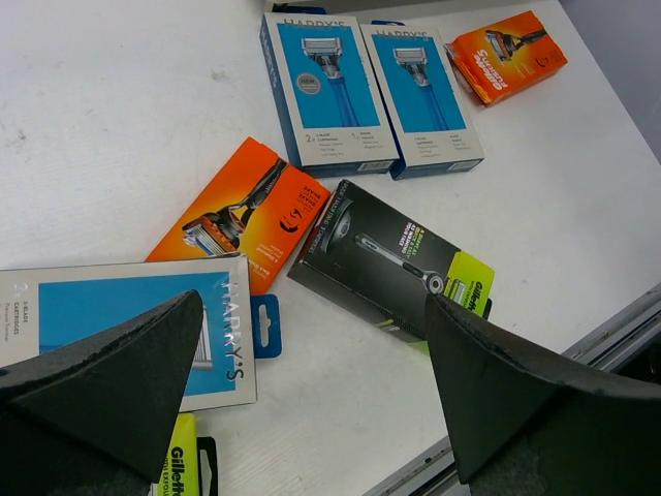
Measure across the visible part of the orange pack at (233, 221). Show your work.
Physical span ≈ 9.7 cm
Edge pixels: (198, 197), (286, 259)
Apparent span = √((286 − 198)² + (259 − 197)²) = 108 px
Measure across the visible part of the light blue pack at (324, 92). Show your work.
Physical span ≈ 11.6 cm
Edge pixels: (275, 104), (375, 81)
Apparent span = √((375 − 275)² + (104 − 81)²) = 103 px
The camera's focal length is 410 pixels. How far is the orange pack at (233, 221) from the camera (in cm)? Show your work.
Distance = focal length × physical span ÷ apparent span = 410 × 9.7 ÷ 108 = 36.8 cm
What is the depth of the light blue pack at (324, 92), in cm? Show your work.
Distance = focal length × physical span ÷ apparent span = 410 × 11.6 ÷ 103 = 46.2 cm
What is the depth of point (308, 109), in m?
0.42
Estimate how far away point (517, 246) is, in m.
0.50
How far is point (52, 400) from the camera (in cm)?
6.8
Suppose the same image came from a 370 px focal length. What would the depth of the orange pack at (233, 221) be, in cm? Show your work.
Distance = focal length × physical span ÷ apparent span = 370 × 9.7 ÷ 108 = 33.2 cm
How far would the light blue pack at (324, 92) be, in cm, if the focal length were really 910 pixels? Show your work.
Distance = focal length × physical span ÷ apparent span = 910 × 11.6 ÷ 103 = 102.5 cm
